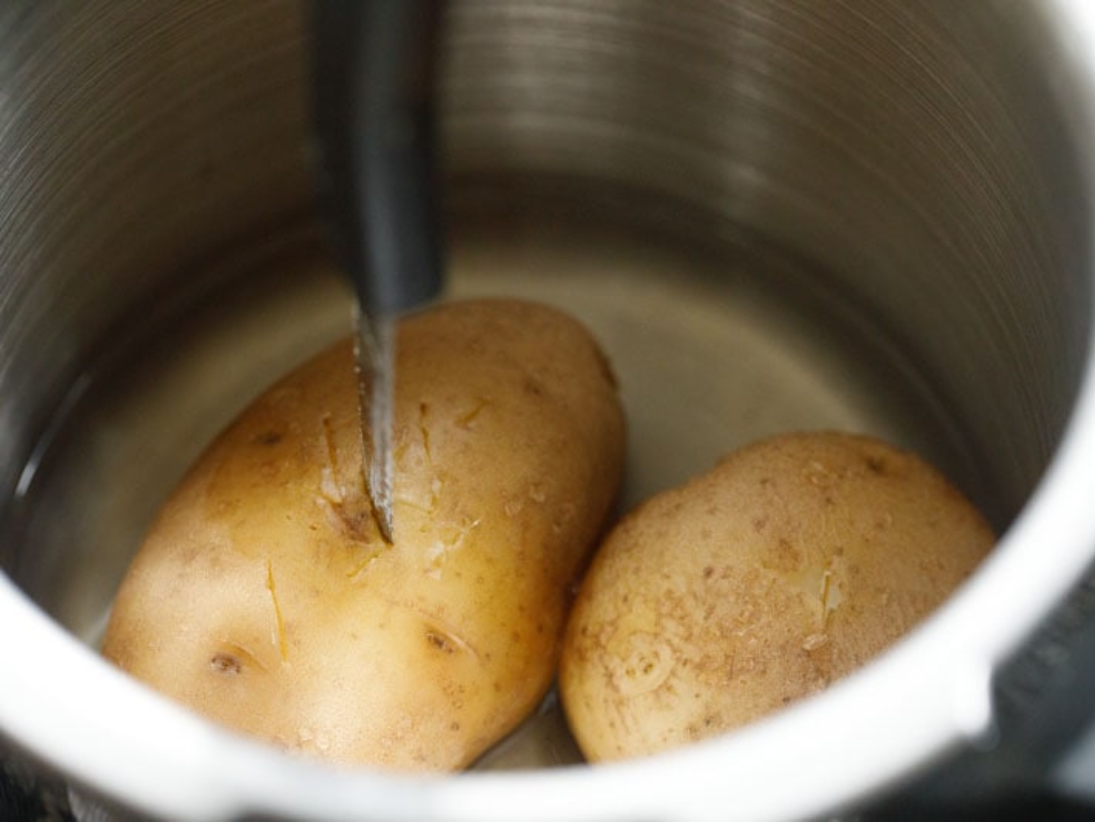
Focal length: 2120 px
Could you figure out which of the potato at (358,602) and point (878,276) is farther away?

point (878,276)

Could you figure out which of the metal knife blade at (378,411) and point (574,292) is farther away?

point (574,292)

Could you figure out which of point (1061,568) and point (856,363) is farther away?

point (856,363)

Estimate how far the potato at (358,602) lies from the metal knife blade at (378,411) in the physical scene.

35 mm

